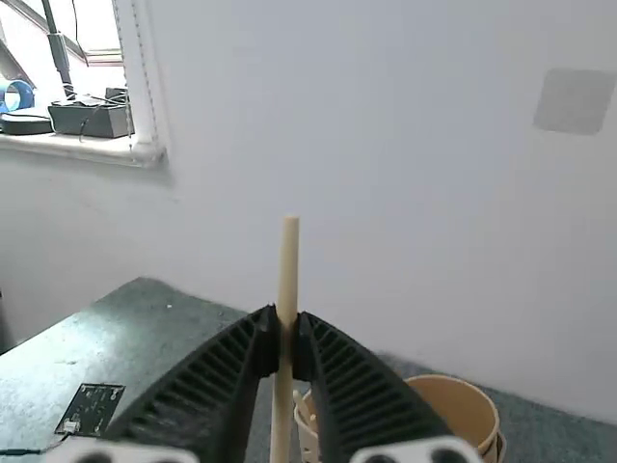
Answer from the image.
**What depth would a depth sensor at the camera report for the spot at pixel <27, 208> in metres? Tell me briefly.**
0.952 m or so.

**Given the spot at pixel <343, 206> and the spot at pixel <47, 239>, return the one closer to the camera. Answer in a sentence.**
That's the spot at pixel <343, 206>.

**The spot at pixel <513, 95> is how far from the camera in metres? Tell me briefly.**
Depth: 0.438 m.

**Distance of the spot at pixel <88, 183> from the lens in metres? Tell me briefly.**
Approximately 0.815 m.

**Which object has the greater depth, the spot at pixel <423, 120> or the spot at pixel <147, 170>? Answer in a sentence.**
The spot at pixel <147, 170> lies farther out.

**Give the 3D distance separating the spot at pixel <147, 170> and the spot at pixel <513, 95>. (in metres) Answer in a sentence.**
I'd say 0.554 m.

